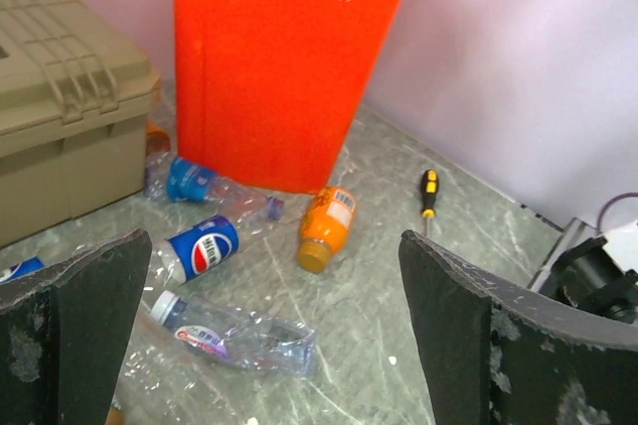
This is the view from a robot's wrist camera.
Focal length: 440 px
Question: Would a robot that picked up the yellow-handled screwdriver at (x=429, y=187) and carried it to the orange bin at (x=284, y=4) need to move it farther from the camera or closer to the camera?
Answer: closer

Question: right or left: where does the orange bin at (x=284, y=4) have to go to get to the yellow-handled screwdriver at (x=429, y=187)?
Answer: right

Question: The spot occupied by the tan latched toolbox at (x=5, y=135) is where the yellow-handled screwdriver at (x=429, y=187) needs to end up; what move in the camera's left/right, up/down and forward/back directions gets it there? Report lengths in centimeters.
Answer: left by 48.3; up by 4.9; back by 31.8

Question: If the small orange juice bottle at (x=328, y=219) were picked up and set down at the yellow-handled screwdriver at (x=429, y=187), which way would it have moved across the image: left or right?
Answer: right

